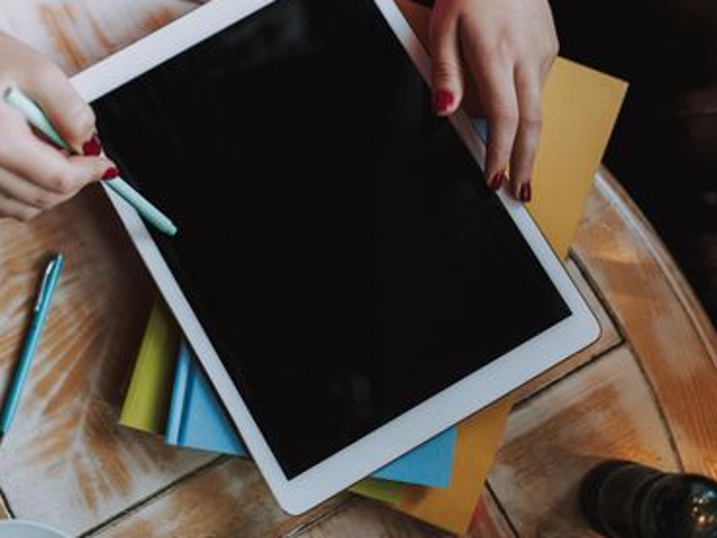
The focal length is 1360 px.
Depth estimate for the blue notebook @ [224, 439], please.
879 mm, roughly.
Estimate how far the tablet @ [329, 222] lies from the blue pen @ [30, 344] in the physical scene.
approx 214 mm
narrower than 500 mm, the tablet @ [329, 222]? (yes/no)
Yes.
